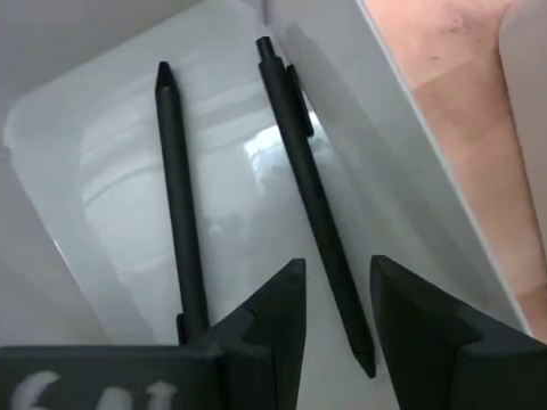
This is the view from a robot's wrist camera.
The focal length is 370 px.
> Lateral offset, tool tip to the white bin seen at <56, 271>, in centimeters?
11.1 cm left, approximately.
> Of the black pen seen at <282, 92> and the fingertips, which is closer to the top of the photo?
The black pen seen at <282, 92> is closer to the top edge than the fingertips.
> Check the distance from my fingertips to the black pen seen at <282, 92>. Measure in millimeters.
81 mm in a straight line.
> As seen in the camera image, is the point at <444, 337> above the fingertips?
No.
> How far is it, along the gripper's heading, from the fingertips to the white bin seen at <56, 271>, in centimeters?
That'd be 3.5 cm.
